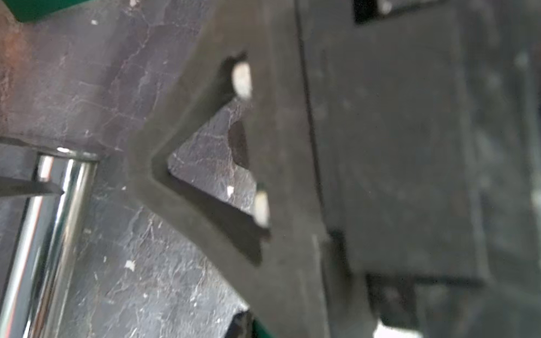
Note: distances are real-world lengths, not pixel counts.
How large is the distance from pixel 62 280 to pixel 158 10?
122 millimetres

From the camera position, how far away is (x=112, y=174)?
17.3cm

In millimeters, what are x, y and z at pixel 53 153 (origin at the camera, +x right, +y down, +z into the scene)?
(-93, -7, 166)

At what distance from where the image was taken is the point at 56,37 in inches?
6.68

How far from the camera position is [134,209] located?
0.174 metres

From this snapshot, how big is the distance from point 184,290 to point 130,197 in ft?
0.155

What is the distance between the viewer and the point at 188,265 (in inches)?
6.94

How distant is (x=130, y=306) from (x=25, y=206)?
0.061 metres

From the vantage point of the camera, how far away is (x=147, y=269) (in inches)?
6.91

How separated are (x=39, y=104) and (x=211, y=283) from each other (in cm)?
10.9

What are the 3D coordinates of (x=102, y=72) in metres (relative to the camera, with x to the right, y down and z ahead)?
(-0.077, -0.042, 0.171)

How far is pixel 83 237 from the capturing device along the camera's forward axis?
0.173 m

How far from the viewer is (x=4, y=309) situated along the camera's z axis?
16.8cm

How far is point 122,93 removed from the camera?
172 mm

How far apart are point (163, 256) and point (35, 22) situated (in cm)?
11.5

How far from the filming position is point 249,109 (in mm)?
69

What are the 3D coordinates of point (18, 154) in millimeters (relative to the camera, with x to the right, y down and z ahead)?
(-111, -7, 171)

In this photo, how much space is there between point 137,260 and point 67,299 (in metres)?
0.033
